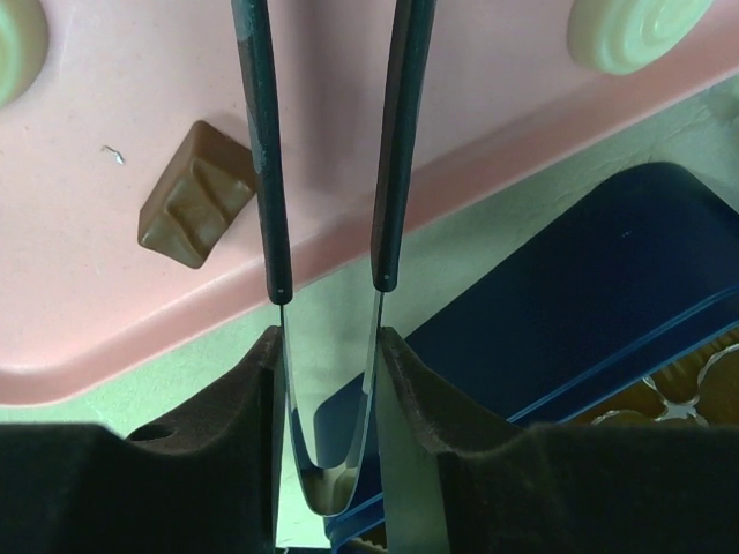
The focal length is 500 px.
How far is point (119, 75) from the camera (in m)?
0.116
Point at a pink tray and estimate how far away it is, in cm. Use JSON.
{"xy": [9, 317], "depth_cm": 16.5}
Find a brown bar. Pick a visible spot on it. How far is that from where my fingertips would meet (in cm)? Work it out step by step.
Where the fingertips would meet: at (332, 336), depth ≈ 15.0 cm
Brown bar: at (203, 191), depth ≈ 12.5 cm
Ahead = object depth - fingertip depth = 12.5 - 15.0 = -2.5 cm
Right of the fingertips ≈ -3.2 cm
Down from the fingertips ≈ -3.9 cm
Total distance = sqrt(ahead^2 + right^2 + down^2) = sqrt((-2.5)^2 + (-3.2)^2 + (-3.9)^2) = 5.6 cm
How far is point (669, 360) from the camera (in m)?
0.122
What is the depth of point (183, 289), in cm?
16.5
